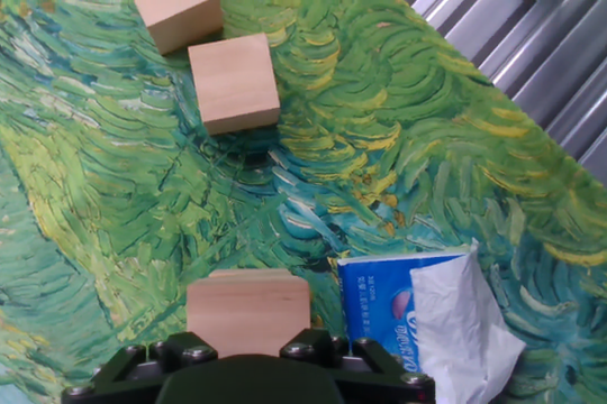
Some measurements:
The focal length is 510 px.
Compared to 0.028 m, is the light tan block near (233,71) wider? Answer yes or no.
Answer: Yes.
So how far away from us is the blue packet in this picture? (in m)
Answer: 0.382
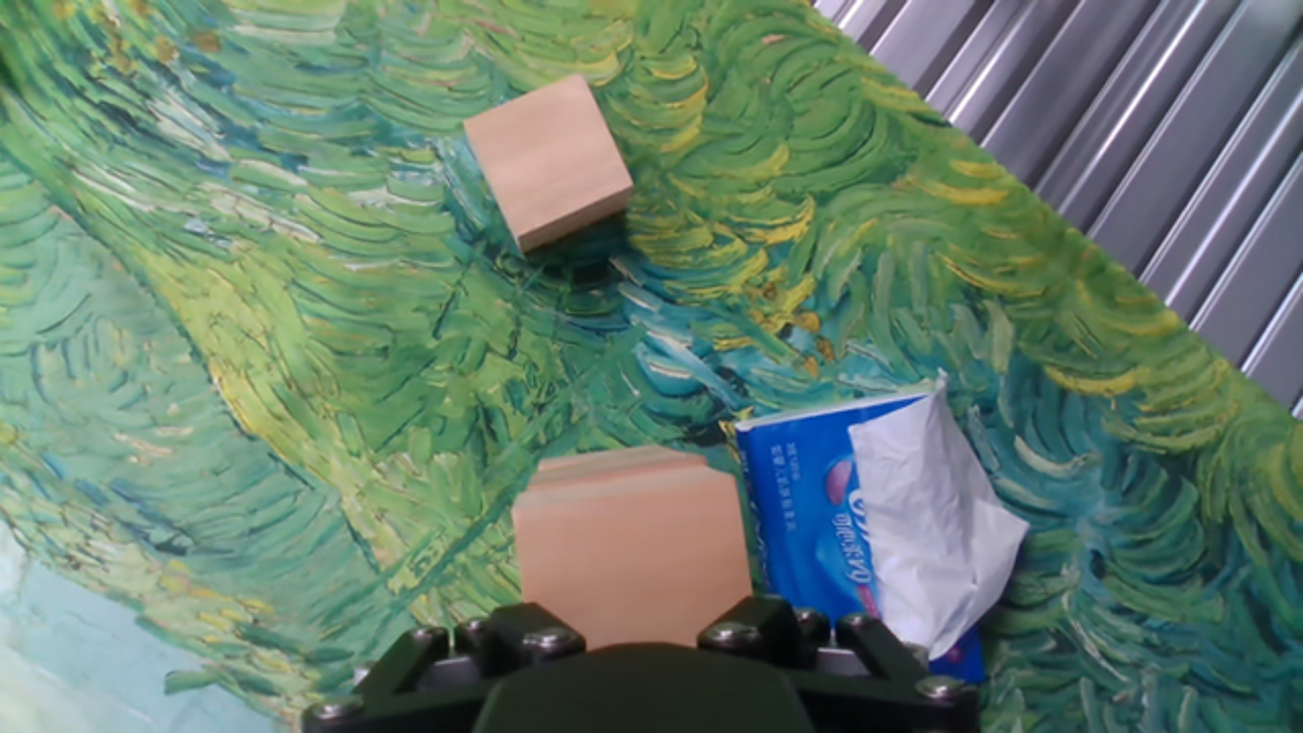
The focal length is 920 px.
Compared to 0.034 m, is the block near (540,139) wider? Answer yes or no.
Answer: Yes.
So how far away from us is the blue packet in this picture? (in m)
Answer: 0.443
